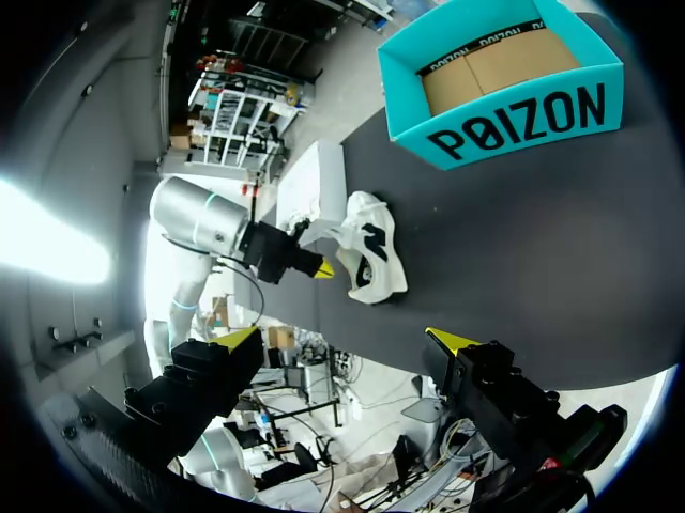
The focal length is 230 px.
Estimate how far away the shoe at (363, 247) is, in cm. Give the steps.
Real span ≈ 13.7 cm
Endpoints: (336, 257), (393, 238)
Span in the image = √((393 - 336)² + (257 - 238)²) = 60 px
Depth = focal length × real span / span in the image = 230 × 13.7 / 60 = 52.5 cm
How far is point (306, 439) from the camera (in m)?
2.61
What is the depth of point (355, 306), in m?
0.63
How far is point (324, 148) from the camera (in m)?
0.67
